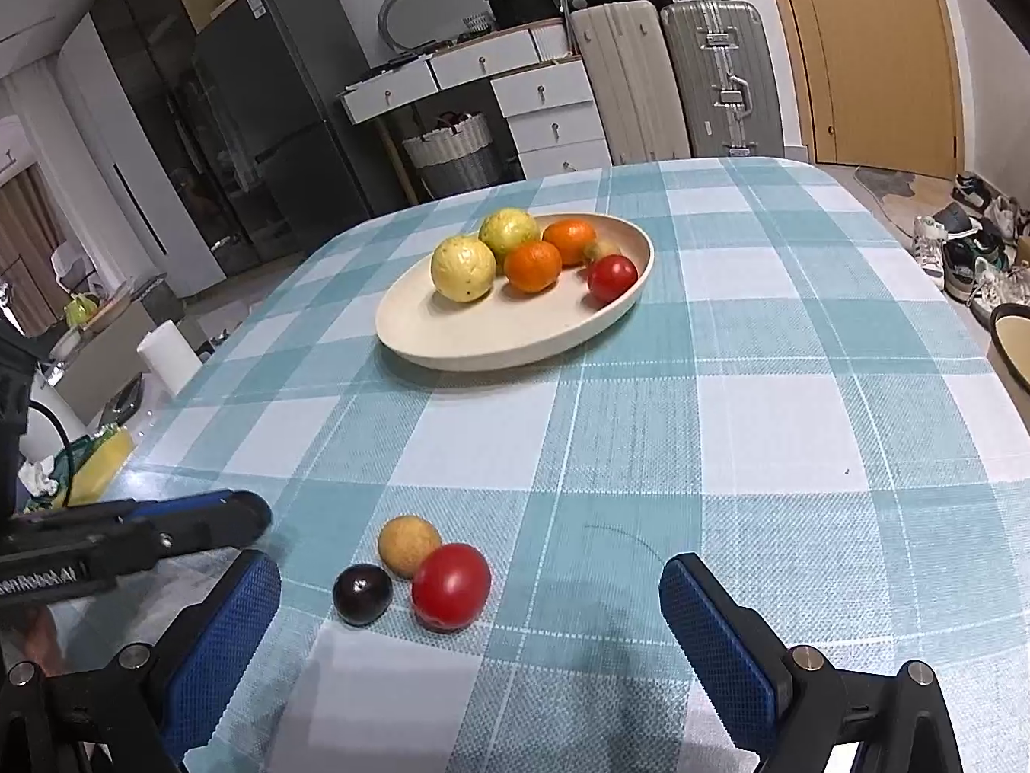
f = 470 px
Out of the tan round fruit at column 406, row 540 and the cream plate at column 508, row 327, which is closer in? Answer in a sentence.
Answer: From the camera's viewpoint, the closer of the tan round fruit at column 406, row 540 and the cream plate at column 508, row 327 is the tan round fruit.
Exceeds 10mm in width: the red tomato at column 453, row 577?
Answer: Yes.
